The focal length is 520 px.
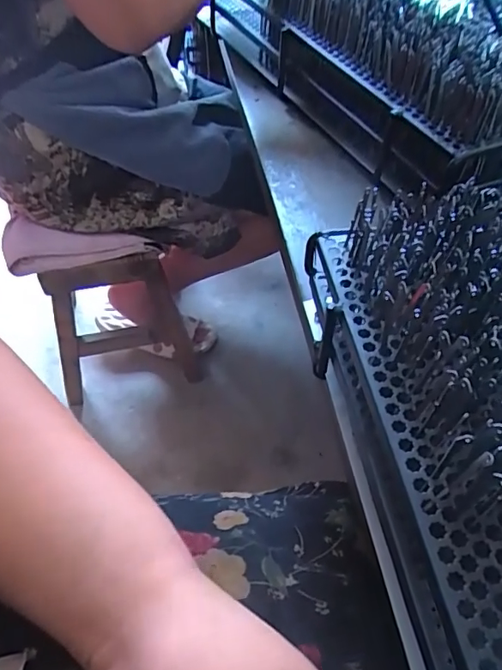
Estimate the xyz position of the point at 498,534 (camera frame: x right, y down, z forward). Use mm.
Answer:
(119, 96, 237)

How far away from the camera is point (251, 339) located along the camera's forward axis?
108.3 centimetres

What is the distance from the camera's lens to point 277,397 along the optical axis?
3.444 feet

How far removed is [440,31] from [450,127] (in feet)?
0.416

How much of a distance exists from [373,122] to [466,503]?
45.2 centimetres

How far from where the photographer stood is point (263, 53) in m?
0.720

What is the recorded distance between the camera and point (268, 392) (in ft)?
3.454

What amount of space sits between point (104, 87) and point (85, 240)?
0.202 metres

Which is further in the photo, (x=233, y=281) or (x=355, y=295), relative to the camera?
(x=233, y=281)

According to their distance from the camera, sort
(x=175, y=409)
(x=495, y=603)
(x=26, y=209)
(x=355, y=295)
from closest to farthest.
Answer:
1. (x=495, y=603)
2. (x=355, y=295)
3. (x=26, y=209)
4. (x=175, y=409)

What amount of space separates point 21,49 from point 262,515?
57.5cm

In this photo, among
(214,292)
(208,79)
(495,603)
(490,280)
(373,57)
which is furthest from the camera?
(214,292)

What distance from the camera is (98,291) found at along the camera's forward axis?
3.564 feet

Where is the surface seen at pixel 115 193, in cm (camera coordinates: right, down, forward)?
(-18.4, -19.1, 73.2)

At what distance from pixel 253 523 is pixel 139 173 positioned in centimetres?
53.9

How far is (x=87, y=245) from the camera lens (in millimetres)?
763

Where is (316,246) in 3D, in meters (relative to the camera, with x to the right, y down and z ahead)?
(0.051, -0.068, 0.407)

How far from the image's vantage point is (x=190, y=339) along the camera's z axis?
1.033m

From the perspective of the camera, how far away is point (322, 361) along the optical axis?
1.243 ft

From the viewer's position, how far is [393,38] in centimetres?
52.2

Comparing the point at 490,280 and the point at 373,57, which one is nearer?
the point at 490,280

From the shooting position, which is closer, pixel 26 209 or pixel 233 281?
pixel 26 209

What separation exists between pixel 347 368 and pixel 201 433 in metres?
0.725
